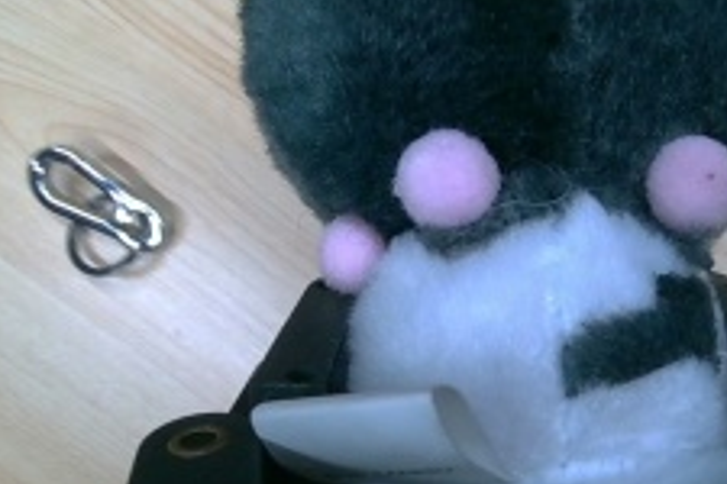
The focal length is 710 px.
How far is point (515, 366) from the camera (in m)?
0.070
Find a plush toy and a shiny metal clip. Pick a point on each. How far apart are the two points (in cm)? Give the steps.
Plush toy: pixel (521, 62), depth ≈ 7.0 cm
Shiny metal clip: pixel (108, 211), depth ≈ 23.7 cm
Gap in the image plane ≈ 12.7 cm
Depth gap = 23.7 - 7.0 = 16.7 cm
Distance = √(gap in the image plane² + depth gap²) = √(12.7² + 16.7²) = 21.0 cm
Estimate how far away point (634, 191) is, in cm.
7.4
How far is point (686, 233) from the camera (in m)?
0.075
